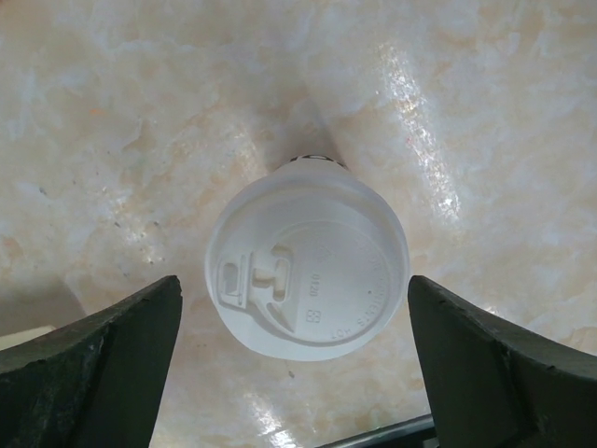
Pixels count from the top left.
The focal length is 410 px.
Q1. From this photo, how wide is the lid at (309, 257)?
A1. approx. 8cm

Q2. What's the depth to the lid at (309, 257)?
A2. approx. 16cm

